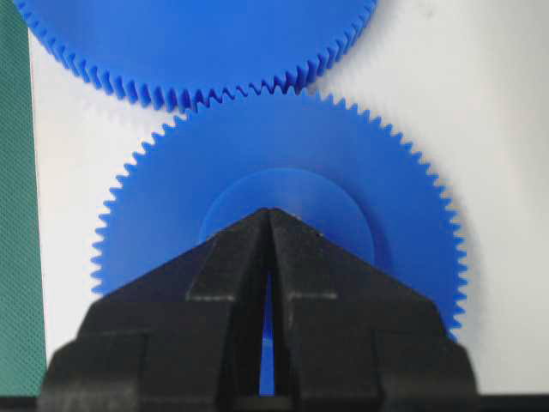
(1) Please tell me the depth of the surface at [470, 99] as seen from the camera. Tell me briefly.
Solution: Roughly 212 millimetres.
(2) What's the 3D distance the surface at [470, 99] to the surface at [478, 269]? Tell me briefly.
Solution: It comes to 65 millimetres.
(3) Say the depth of the surface at [369, 79]. Tell me briefly.
Solution: 210 millimetres.
(4) does the surface at [63, 129] sit further than 300 millimetres away from the lens
Yes or no?
Solution: no
(5) How much is the distance from the surface at [369, 79] to the surface at [63, 129]? Tell me briefly.
Solution: Looks like 112 millimetres.
(6) Depth reading at the surface at [81, 213]? Tell me briefly.
Solution: It's 186 millimetres away.
